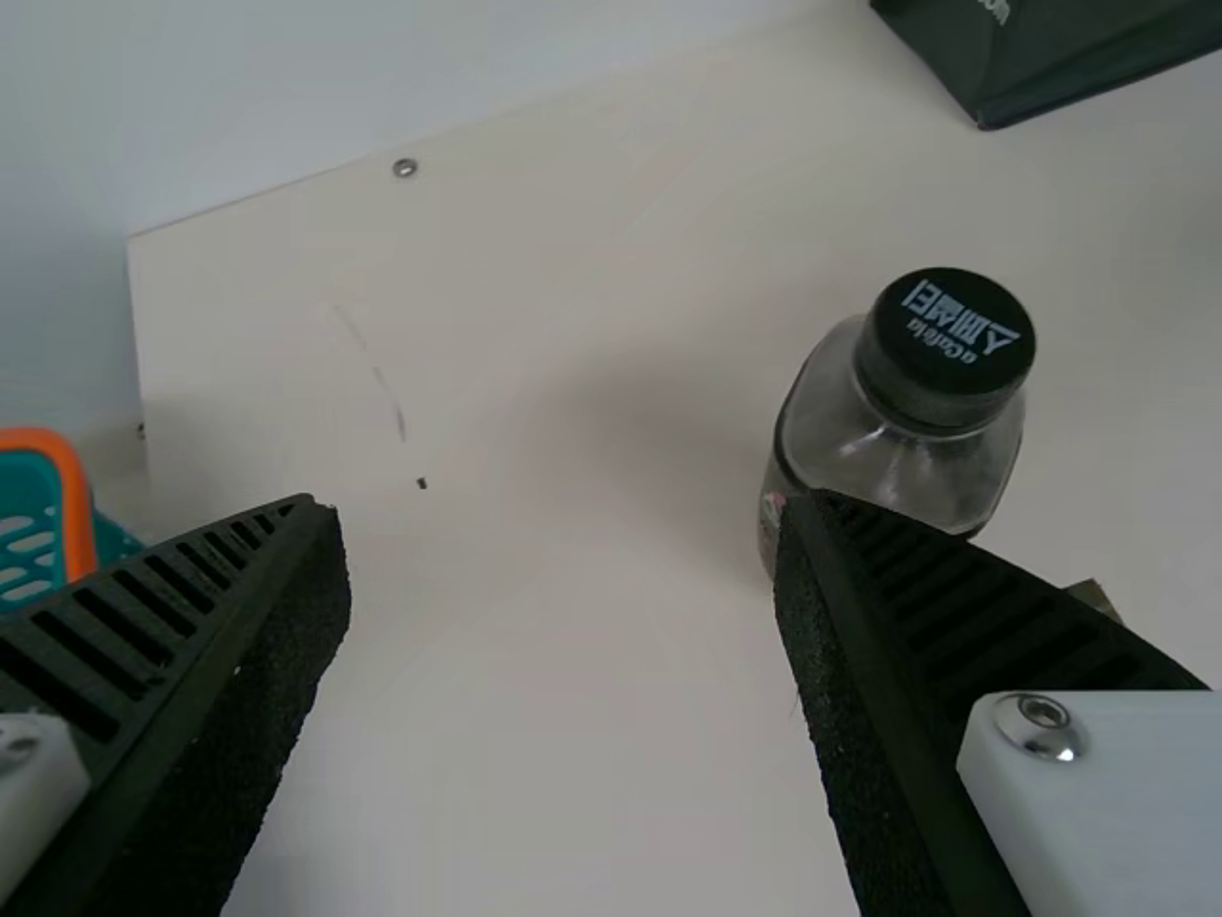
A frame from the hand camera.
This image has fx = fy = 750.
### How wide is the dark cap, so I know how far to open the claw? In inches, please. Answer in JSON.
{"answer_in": 1.5}

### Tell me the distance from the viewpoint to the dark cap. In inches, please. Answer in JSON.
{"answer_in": 6.9}

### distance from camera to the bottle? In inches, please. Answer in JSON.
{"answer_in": 7.2}

